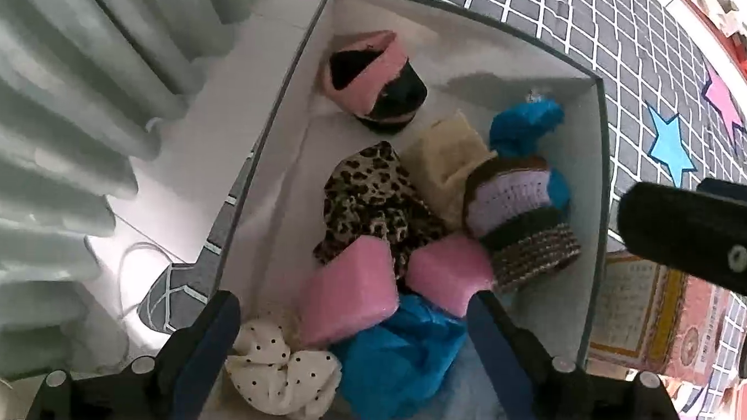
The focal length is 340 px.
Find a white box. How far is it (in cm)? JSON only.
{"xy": [476, 64], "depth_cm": 23.0}
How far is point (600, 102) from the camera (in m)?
0.182
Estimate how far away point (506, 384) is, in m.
0.076
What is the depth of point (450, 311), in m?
0.185
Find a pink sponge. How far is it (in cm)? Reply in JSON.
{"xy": [353, 293], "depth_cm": 16.7}
